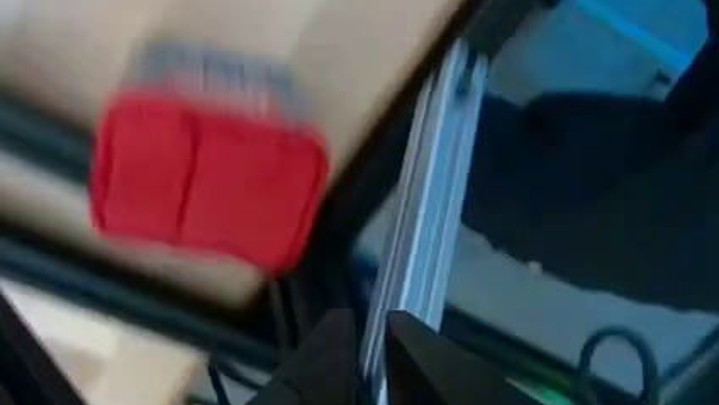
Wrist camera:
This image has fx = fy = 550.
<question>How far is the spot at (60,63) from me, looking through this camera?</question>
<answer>Somewhere near 8.1 in.</answer>
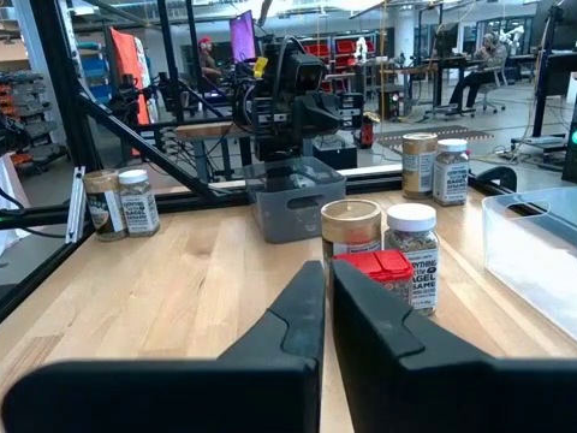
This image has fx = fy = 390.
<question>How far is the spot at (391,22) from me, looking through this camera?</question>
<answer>Somewhere near 180.9 in.</answer>
